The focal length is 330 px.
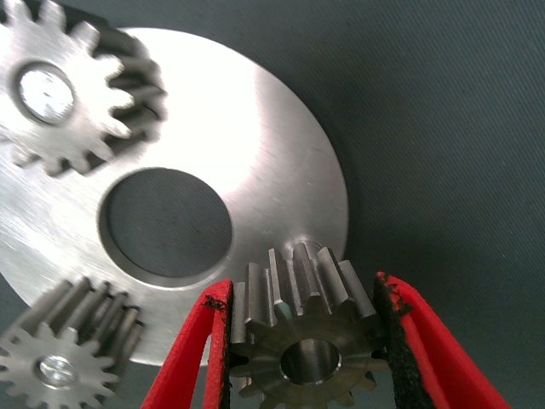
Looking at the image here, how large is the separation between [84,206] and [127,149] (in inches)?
1.12

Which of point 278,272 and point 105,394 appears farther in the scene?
point 105,394

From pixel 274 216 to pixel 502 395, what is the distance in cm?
15.3

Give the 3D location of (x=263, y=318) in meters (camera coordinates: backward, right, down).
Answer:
(-0.080, -0.004, 0.029)

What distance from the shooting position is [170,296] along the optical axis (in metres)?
0.133

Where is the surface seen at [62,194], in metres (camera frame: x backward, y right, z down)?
(-0.116, -0.077, -0.002)

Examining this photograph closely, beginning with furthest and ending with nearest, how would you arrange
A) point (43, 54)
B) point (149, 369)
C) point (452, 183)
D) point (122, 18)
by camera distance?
point (149, 369), point (452, 183), point (122, 18), point (43, 54)

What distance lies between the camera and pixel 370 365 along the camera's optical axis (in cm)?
8.6

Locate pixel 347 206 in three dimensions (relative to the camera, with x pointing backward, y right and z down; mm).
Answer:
(-123, 26, 3)

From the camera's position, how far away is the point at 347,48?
110 mm

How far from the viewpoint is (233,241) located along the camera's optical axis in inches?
4.98

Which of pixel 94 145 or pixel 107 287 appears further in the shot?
pixel 107 287

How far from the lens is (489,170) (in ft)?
0.417

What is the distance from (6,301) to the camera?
13.5cm

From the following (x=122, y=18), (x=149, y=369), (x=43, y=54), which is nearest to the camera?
(x=43, y=54)

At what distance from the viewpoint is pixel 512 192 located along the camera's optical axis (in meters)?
0.131

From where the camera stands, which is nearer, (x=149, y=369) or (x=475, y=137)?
(x=475, y=137)

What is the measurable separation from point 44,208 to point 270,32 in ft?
0.331

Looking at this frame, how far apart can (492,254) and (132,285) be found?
15.1 cm

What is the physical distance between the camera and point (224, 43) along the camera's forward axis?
0.351 feet

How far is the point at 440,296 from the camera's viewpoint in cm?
14.3

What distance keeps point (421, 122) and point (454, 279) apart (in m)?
0.071

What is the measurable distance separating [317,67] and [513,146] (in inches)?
3.23
